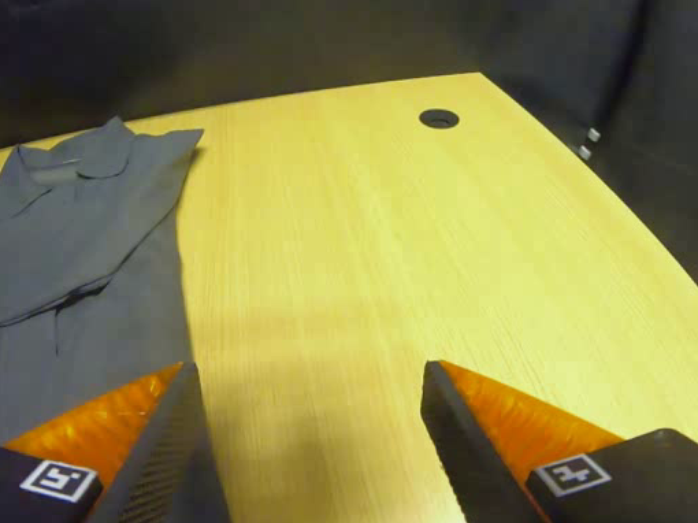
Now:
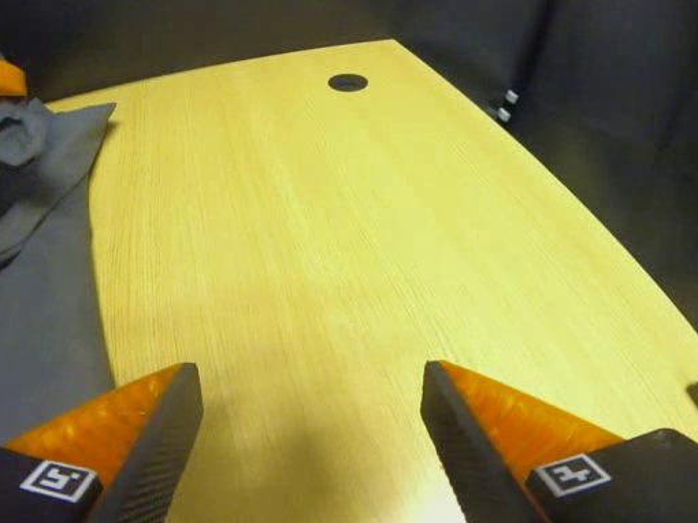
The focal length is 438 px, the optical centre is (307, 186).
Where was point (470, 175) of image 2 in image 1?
[564, 221]
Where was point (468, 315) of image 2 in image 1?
[561, 365]
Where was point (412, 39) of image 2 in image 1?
[500, 73]
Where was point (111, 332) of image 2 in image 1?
[201, 369]
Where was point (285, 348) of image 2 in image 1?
[384, 394]
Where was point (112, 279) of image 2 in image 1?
[203, 314]
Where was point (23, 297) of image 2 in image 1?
[107, 328]
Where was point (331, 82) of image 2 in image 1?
[422, 117]
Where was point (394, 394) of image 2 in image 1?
hidden
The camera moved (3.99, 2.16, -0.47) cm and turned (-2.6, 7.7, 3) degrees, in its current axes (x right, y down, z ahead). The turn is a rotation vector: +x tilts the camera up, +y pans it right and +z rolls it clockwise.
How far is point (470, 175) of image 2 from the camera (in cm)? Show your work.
Same point in image 1: (564, 221)
Lens distortion: too large to triangulate
Depth ≈ 41.5 cm
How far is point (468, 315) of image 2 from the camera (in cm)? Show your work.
Same point in image 1: (561, 365)
Lens distortion: too large to triangulate
Depth ≈ 29.5 cm
